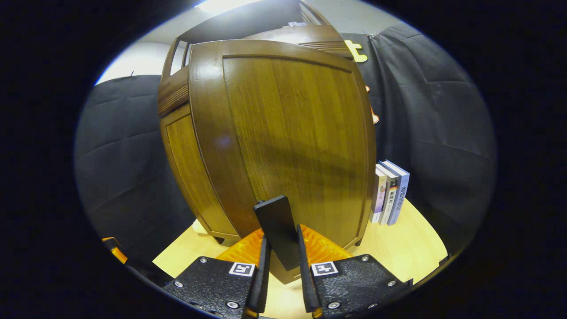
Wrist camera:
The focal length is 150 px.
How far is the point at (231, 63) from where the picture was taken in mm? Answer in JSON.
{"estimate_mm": 89}
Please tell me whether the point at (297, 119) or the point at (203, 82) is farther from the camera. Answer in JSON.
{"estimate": "point at (297, 119)"}
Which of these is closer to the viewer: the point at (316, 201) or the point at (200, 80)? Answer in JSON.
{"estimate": "point at (200, 80)"}
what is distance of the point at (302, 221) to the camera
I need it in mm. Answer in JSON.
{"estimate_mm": 157}
